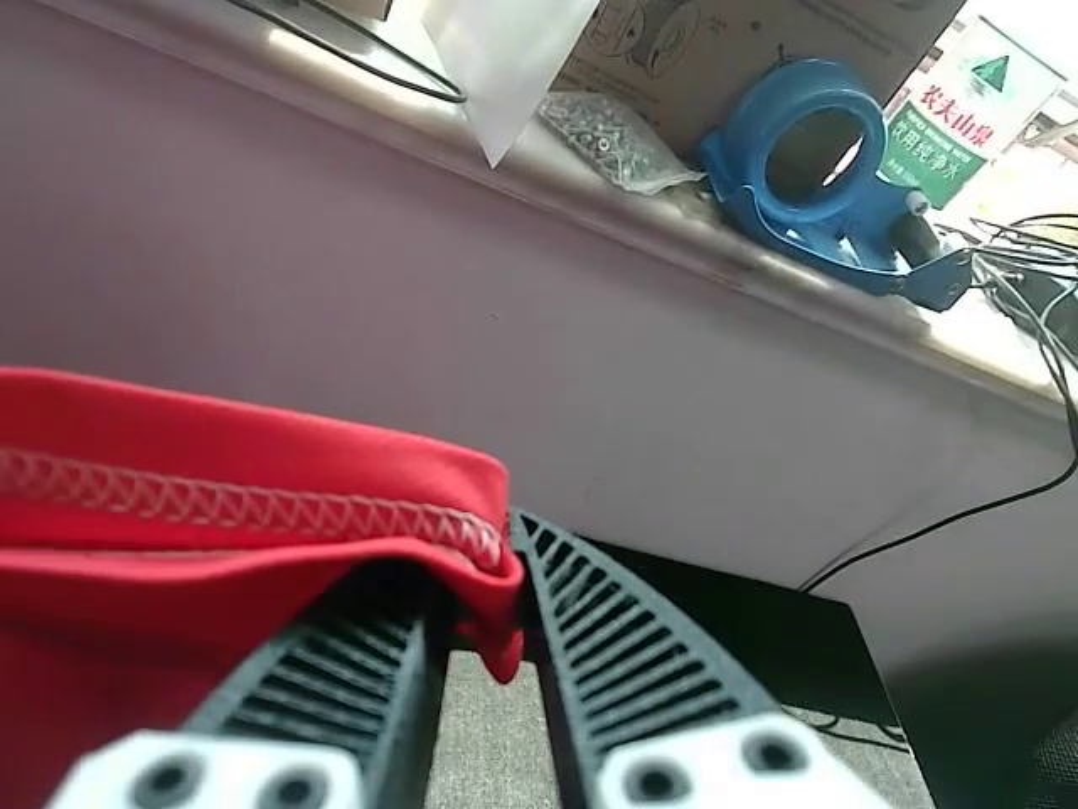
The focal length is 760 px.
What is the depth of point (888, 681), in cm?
72.2
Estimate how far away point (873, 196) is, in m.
0.40
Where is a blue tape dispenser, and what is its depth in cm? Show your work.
Position in the image: (863, 231)
Edge pixels: (746, 94), (933, 309)
Apparent size = √((933 − 746)² + (309 − 94)²) = 285 px
Physical size ≈ 14.9 cm
Depth = focal length × physical size / apparent size = 760 × 14.9 / 285 = 39.7 cm
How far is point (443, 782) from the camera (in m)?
0.40
